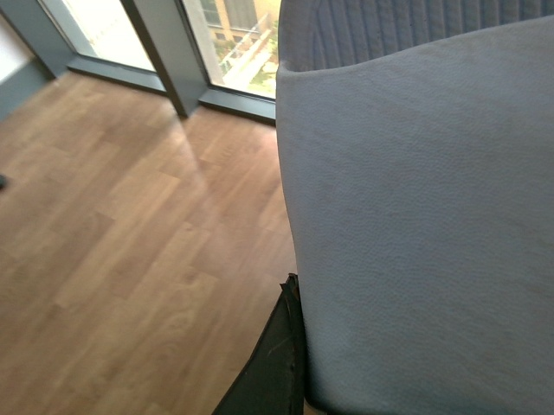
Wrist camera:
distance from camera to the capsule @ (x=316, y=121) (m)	can't see any capsule
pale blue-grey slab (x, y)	(x=424, y=217)
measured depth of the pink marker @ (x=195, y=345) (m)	no pink marker in view
